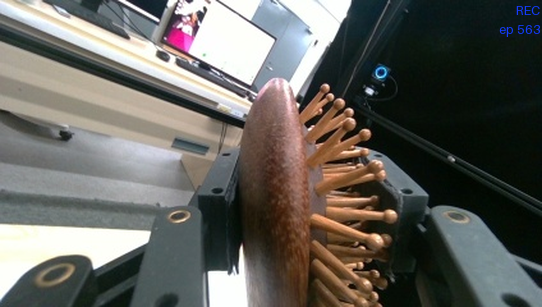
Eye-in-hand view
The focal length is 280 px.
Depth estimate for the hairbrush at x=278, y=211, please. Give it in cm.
6.7
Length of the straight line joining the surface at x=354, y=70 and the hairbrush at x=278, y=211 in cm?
144.9
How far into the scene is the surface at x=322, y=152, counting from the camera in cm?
9.3
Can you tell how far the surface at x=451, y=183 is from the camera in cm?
111.2
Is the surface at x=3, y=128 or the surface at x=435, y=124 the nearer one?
surface at x=435, y=124
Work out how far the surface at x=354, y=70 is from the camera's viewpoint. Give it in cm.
138.7
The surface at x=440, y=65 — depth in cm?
123.6
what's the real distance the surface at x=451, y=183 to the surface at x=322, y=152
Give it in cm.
124.7
